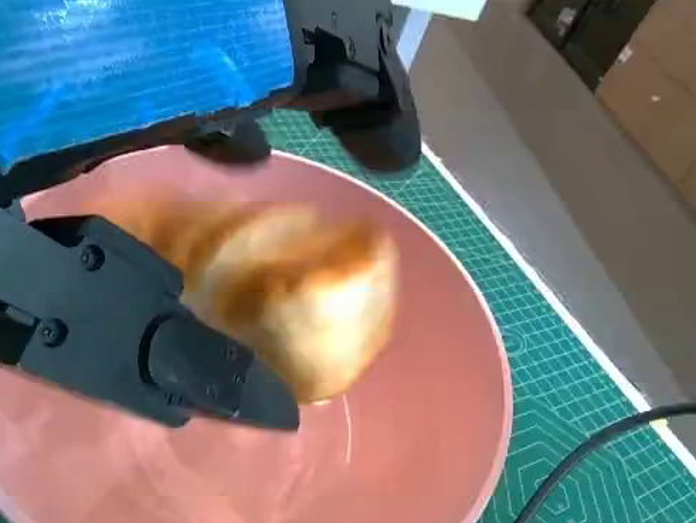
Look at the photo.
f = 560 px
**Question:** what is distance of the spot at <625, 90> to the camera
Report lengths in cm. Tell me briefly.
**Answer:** Roughly 238.8 centimeters.

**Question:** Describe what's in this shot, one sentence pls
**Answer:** A black robotic gripper is over a pink bowl holding a blurry golden-brown, bread-like item, with the bowl on a green gridded mat.

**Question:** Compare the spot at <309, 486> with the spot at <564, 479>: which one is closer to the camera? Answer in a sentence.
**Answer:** That would be the spot at <309, 486>.

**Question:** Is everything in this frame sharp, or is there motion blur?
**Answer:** Motion blur on the golden-brown item

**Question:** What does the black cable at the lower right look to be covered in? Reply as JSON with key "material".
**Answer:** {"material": "rubber or plastic"}

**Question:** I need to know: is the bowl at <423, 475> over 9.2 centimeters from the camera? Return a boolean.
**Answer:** true

